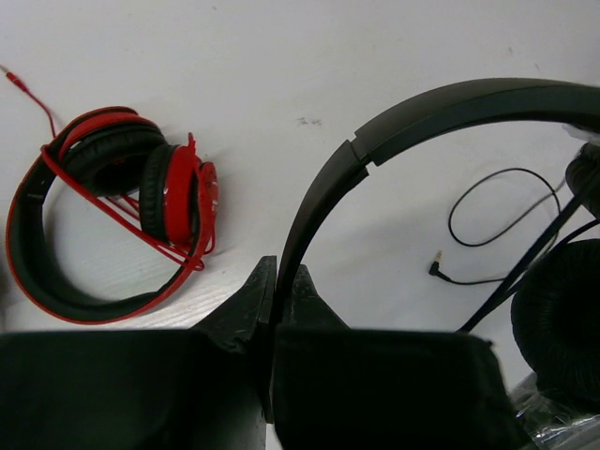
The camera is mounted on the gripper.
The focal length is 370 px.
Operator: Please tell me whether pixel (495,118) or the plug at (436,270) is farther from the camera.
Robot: plug at (436,270)
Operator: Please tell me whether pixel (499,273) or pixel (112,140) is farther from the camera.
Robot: pixel (499,273)
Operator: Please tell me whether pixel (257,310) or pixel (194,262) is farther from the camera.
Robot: pixel (194,262)
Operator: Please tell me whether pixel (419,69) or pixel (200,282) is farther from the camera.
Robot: pixel (419,69)
